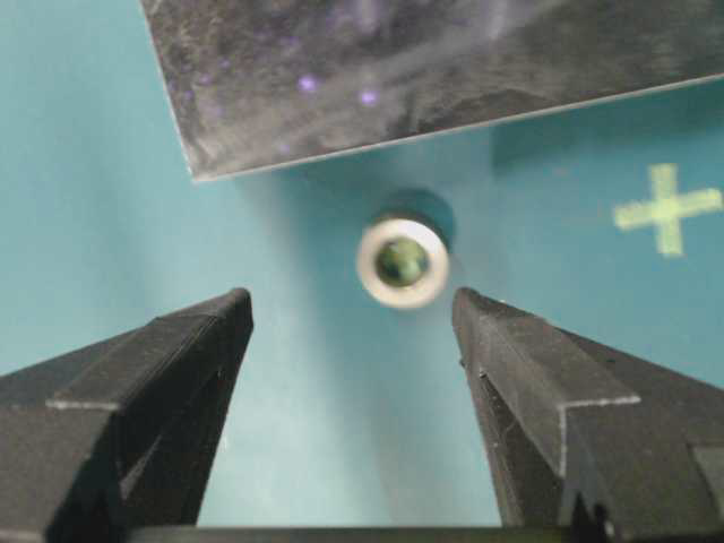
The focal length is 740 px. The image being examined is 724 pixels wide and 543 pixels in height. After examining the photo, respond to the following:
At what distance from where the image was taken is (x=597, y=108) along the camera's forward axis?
0.633 ft

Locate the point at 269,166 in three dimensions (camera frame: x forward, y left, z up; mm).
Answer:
(180, 21, 28)

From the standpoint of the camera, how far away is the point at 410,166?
203 millimetres

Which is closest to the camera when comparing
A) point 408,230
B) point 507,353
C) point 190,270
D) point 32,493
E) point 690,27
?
point 32,493

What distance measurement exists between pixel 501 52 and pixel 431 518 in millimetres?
152

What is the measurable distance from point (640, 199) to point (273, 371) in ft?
0.389

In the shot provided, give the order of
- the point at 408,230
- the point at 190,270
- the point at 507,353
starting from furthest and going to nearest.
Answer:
the point at 190,270
the point at 408,230
the point at 507,353

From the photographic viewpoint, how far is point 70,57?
20.1 cm

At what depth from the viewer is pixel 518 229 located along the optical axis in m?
0.206

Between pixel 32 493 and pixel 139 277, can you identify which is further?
pixel 139 277

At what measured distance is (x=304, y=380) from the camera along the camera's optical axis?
0.229m

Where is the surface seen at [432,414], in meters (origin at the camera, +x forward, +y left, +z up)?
(0.229, -0.023, -0.041)

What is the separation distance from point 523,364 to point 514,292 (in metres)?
0.108

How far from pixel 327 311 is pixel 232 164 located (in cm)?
5.9

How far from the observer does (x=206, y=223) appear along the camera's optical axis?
0.214m

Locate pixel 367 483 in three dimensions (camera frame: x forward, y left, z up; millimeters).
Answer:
(241, -3, -66)

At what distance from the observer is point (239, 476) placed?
24.5cm

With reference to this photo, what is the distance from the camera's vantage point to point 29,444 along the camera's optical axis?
3.19 inches

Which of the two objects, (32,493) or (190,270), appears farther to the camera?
(190,270)

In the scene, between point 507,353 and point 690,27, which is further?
point 690,27

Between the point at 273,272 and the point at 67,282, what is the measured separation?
0.064m

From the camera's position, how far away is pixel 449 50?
16.7 centimetres

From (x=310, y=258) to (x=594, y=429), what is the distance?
5.47 inches
